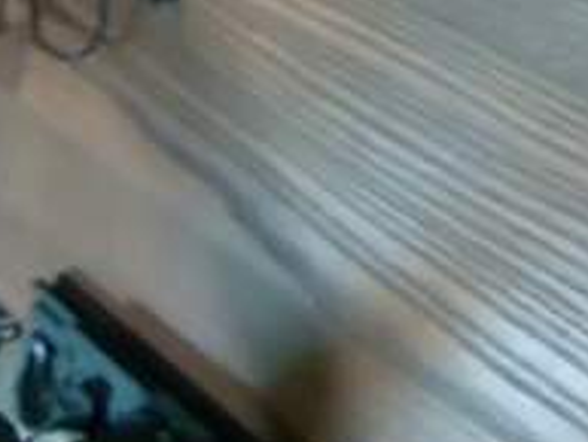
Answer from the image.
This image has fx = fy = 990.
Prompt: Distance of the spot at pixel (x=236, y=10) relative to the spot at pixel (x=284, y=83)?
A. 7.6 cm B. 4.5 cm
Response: B

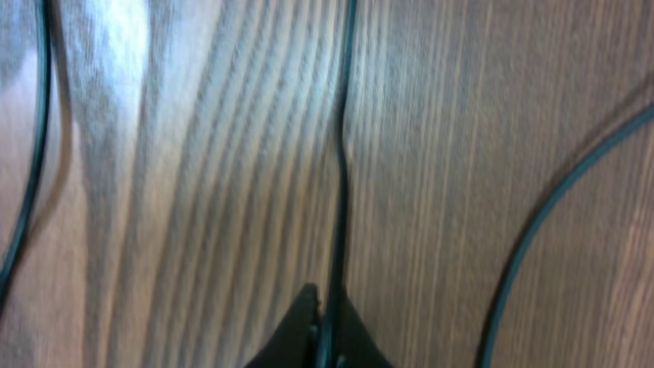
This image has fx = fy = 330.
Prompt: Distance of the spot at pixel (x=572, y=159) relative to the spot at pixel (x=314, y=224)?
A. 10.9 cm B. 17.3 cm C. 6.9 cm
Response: A

